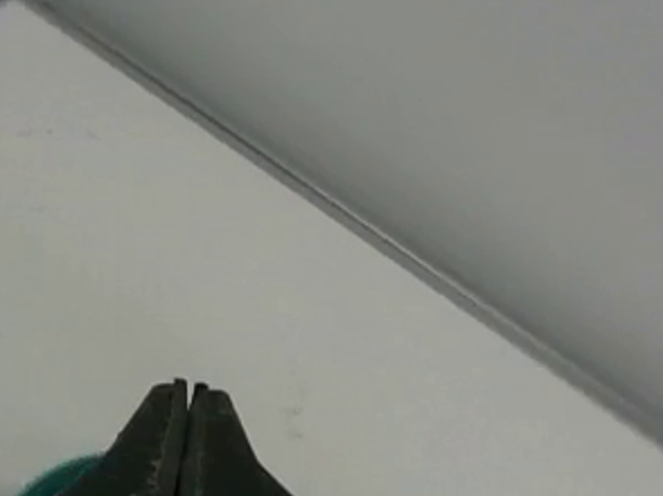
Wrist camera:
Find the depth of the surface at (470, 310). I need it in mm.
804
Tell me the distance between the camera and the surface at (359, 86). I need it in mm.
778
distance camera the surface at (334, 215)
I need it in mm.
780
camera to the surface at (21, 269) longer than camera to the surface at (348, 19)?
nope
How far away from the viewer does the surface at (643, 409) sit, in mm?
908
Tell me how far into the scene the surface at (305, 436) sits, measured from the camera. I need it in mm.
592
